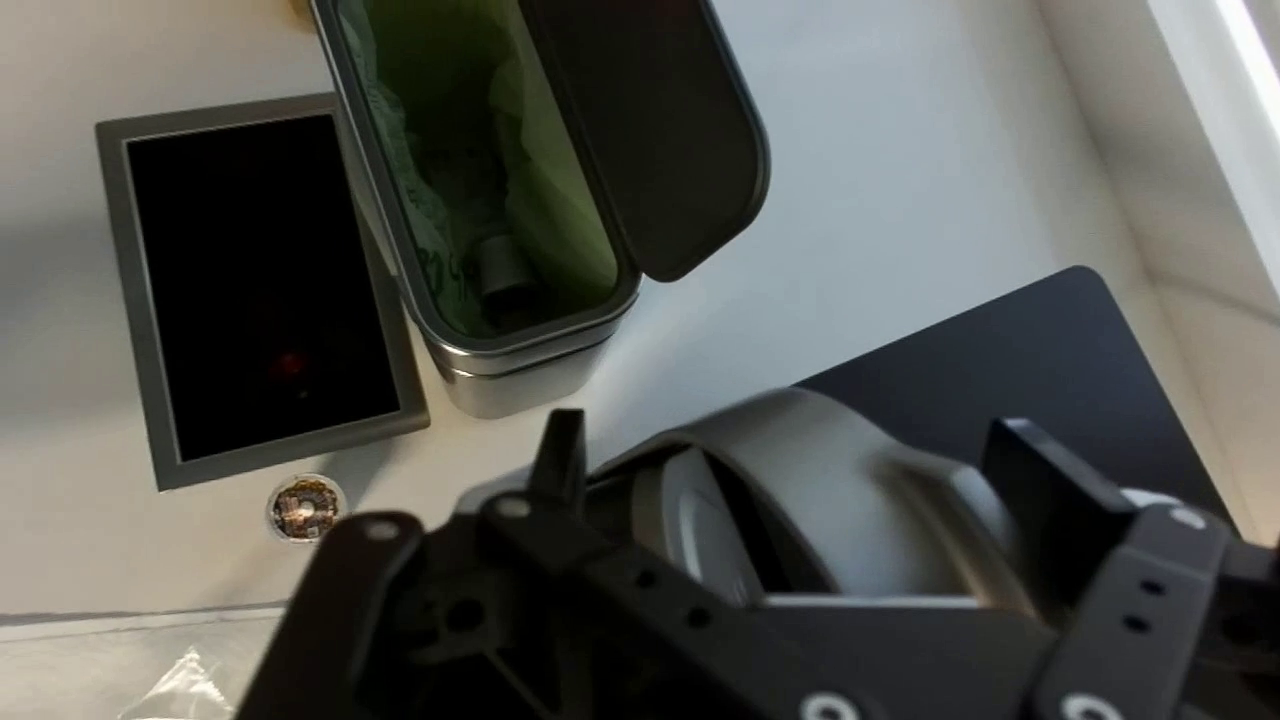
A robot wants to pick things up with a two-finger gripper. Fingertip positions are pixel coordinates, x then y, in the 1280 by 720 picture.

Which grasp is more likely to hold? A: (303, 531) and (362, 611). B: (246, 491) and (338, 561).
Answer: B

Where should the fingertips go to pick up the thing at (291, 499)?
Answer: [[281, 476], [339, 536]]

